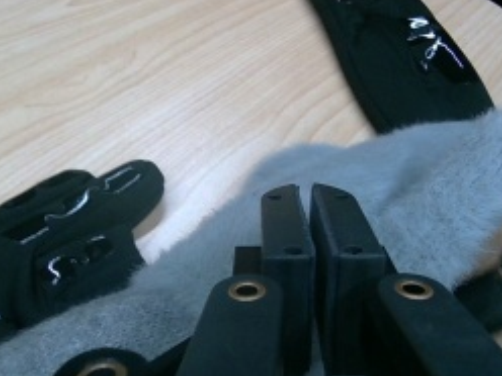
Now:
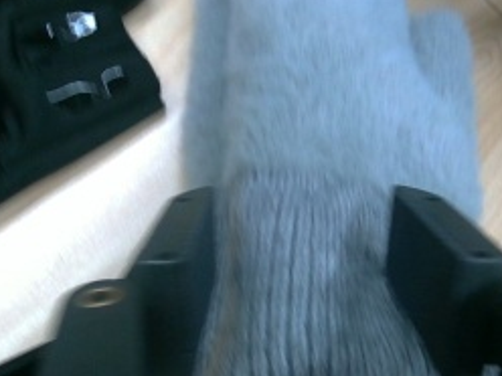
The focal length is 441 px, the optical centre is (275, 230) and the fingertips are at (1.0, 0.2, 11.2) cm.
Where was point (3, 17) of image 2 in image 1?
[26, 249]
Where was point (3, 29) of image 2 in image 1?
[25, 261]
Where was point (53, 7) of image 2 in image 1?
[73, 234]
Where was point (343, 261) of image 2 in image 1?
out of view
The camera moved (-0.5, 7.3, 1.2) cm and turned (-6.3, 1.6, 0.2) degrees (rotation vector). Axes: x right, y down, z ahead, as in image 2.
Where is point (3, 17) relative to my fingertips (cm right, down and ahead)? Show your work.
Same point in image 1: (26, 249)
Lens distortion: small
Without the rotation = (26, 249) rotated by (6.3, -1.6, -0.2) degrees = (9, 201)
Shift in y = 201 − 17 = 184 px
Pixels from centre = 201 − 230 = -29 px
Depth = (focal length × move down − pixels from centre × move ahead) ÷ shift = (441 × 7.3 − (-29) × 1.2) ÷ 184 = (3219.3 − (-34.8)) ÷ 184 = 3254.1 ÷ 184 = 17.7 cm
Right of the camera ≈ -11.1 cm
Down from the camera ≈ -8.7 cm
Offset = (right, down, depth) − fingertips = (-11.1, -8.7, 17.7) − (1.0, 0.2, 11.2) = (-12.1, -8.9, 6.5) cm
Would the fingertips close on that exact spot? no
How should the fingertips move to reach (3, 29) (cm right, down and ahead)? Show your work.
Same point in image 1: (25, 261)
Lens distortion: small
Without the rotation = (25, 261) rotated by (6.3, -1.6, -0.2) degrees = (9, 213)
Shift in y = 213 − 29 = 184 px
Pixels from centre = 213 − 230 = -17 px
Depth = (focal length × move down − pixels from centre × move ahead) ÷ shift = (441 × 7.3 − (-17) × 1.2) ÷ 184 = (3219.3 − (-20.4)) ÷ 184 = 3239.7 ÷ 184 = 17.6 cm
Right of the camera ≈ -11.0 cm
Down from the camera ≈ -8.2 cm
Offset = (right, down, depth) − fingertips = (-11.0, -8.2, 17.6) − (1.0, 0.2, 11.2) = (-12.0, -8.4, 6.4) cm
Would the fingertips close on that exact spot? no
